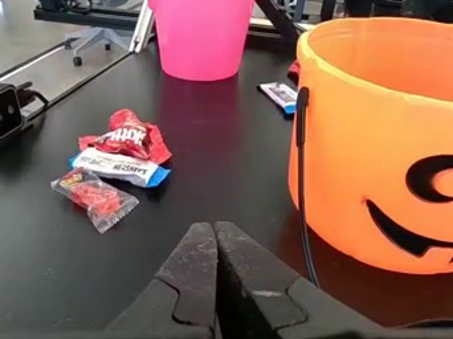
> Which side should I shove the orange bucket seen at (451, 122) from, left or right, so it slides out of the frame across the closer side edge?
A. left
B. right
A.
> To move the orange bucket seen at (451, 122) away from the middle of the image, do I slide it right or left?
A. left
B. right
B.
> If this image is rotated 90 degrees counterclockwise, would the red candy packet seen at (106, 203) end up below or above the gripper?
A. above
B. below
B.
